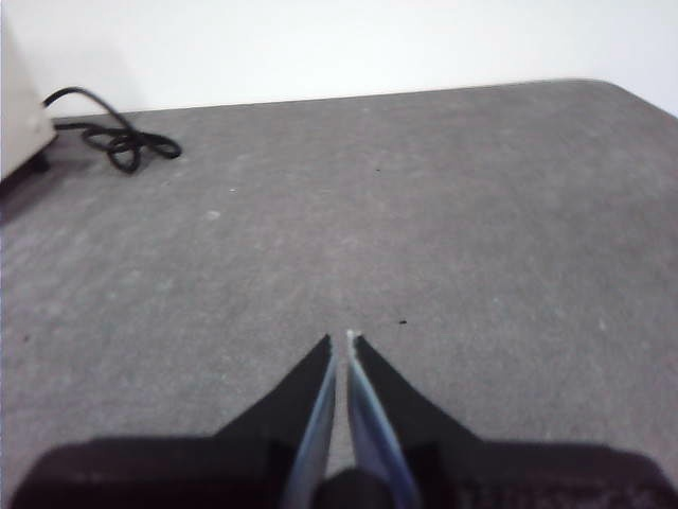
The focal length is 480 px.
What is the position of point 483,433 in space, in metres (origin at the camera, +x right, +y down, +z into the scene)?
(0.068, 0.090, 0.239)

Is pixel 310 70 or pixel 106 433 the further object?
pixel 310 70

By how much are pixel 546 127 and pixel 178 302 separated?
1.535 ft

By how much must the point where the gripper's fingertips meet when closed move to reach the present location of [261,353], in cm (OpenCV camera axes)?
(-5.3, 3.6, 15.8)

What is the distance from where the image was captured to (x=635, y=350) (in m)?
0.279

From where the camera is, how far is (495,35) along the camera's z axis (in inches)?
27.25

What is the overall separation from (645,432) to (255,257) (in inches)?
10.87

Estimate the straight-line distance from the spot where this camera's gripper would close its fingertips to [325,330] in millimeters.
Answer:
175

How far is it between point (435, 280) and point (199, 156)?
0.355 meters

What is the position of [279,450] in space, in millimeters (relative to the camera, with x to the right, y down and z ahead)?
(-9, 25, 61)

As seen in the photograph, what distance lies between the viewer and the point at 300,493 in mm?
78

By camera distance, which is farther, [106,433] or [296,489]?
[106,433]

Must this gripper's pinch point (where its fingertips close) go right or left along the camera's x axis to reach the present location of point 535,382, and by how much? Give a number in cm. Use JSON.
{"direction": "right", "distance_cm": 10.3}

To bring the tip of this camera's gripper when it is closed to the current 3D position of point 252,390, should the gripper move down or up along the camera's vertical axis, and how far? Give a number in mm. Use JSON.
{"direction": "down", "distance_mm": 51}

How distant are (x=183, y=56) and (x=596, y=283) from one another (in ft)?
2.068

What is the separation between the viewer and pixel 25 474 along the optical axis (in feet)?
0.760

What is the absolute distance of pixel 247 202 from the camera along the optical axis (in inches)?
18.17

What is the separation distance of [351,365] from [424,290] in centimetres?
22.9

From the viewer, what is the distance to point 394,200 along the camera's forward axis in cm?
44.7

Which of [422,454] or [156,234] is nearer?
[422,454]

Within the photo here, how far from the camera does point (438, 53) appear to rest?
2.315 ft

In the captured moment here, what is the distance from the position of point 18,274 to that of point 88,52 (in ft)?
1.492

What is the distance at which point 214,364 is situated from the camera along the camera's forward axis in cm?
28.7

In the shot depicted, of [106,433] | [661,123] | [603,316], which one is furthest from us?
[661,123]

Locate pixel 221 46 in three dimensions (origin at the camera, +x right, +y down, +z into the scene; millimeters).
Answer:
(-181, -298, 692)

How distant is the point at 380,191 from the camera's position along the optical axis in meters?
0.466

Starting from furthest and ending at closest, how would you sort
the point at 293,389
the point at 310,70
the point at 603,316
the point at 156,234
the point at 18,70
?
the point at 310,70, the point at 18,70, the point at 156,234, the point at 603,316, the point at 293,389
